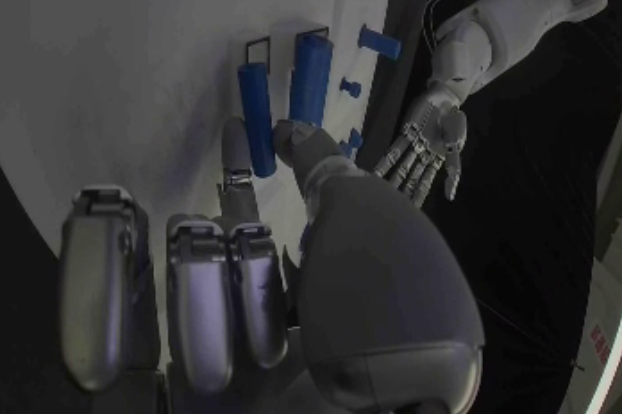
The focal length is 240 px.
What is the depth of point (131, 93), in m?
0.087
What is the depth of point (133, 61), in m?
0.082
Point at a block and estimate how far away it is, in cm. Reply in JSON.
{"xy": [308, 74], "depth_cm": 14.5}
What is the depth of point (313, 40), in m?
0.141
